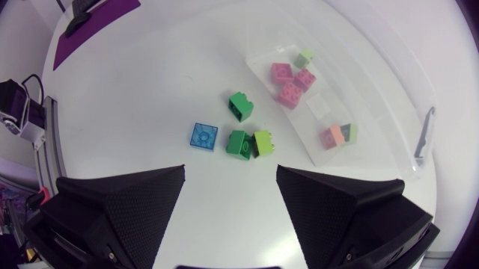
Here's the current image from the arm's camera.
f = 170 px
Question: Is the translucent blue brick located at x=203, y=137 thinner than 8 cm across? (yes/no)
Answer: Yes.

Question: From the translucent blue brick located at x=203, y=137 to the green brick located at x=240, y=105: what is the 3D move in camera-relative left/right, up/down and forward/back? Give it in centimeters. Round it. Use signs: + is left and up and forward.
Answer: -5, +4, +0

